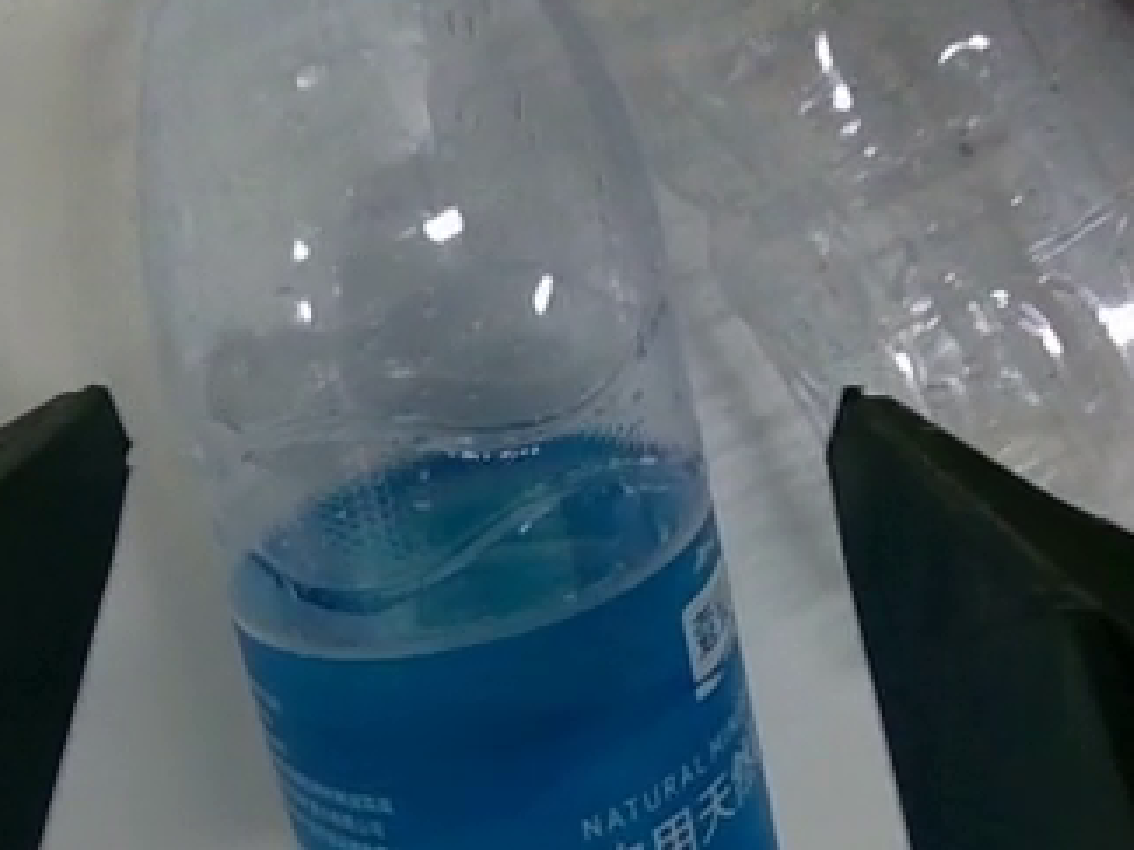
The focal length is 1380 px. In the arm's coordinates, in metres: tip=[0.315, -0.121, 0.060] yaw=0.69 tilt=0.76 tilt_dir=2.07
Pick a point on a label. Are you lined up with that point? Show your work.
Label: pixel (533, 813)
Where the gripper would land if it went straight down: (464, 413)
Gap right in the picture ≈ 0.006 m
Gap up in the picture ≈ -0.045 m
Picture right, in the arm's axes = (cos(yaw), sin(yaw)) = (cos(0.69), sin(0.69)) = (0.771, 0.637)
Picture up, in the arm's axes = (-sin(yaw), cos(yaw)) = (-0.637, 0.771)
Move = gap right × picture right + gap up × picture up = 0.006 × (0.771, 0.637) + (-0.045) × (-0.637, 0.771) = (0.033, -0.031) m
New position = tip + move = (0.315, -0.121) + (0.033, -0.031) = (0.348, -0.152) m
Length of the move = √(0.033² + (-0.031)²) = 0.045 m
Lined up (within 0.02 m)? 0.045 ≥ 0.02, so no
